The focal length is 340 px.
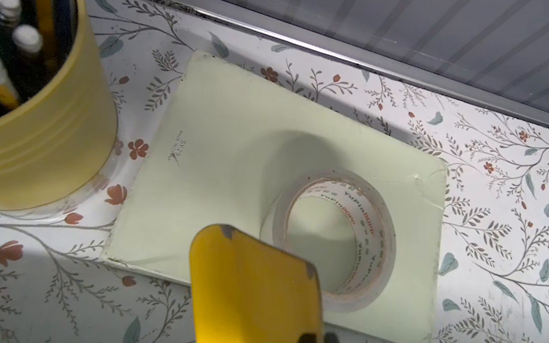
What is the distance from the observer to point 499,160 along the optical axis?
16.37 inches

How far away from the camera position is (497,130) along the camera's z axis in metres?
0.430

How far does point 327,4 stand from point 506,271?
0.360 metres

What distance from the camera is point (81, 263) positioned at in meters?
0.277

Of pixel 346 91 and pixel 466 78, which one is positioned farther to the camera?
pixel 466 78

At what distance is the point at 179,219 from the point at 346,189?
5.06 inches

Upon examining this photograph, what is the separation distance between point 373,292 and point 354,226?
0.217ft

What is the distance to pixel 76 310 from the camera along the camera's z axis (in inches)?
10.58

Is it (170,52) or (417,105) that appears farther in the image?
(417,105)

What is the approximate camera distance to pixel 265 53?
0.370 meters

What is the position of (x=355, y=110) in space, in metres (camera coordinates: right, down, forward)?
(0.094, -0.066, 0.379)

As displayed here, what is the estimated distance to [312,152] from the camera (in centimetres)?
30.5

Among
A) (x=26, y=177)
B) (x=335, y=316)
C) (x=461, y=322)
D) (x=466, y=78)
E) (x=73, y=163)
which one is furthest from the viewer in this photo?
(x=466, y=78)

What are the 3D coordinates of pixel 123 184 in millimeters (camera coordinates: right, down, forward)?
(-123, 9, 299)

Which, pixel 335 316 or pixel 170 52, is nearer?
pixel 335 316

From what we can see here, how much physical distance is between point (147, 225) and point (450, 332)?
0.304 metres

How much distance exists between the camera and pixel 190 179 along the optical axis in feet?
0.892

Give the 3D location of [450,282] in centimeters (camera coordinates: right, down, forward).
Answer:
(19.1, 11.2, 34.8)

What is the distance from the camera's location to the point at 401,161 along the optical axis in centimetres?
32.4

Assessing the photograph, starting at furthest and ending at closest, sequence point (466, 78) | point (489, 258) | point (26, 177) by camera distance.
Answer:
point (466, 78) > point (489, 258) > point (26, 177)

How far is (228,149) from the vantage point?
0.285 meters

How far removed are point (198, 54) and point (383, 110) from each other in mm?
217

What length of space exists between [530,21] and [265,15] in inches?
12.05
